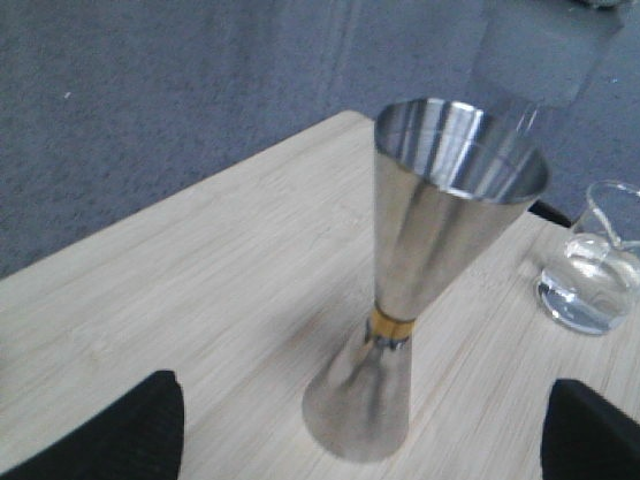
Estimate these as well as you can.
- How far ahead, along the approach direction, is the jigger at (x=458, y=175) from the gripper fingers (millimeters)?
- About 66 mm
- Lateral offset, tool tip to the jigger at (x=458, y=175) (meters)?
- Right: 0.028 m
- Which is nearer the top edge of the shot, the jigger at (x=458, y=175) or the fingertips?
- The jigger at (x=458, y=175)
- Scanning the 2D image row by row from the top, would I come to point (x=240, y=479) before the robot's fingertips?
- No
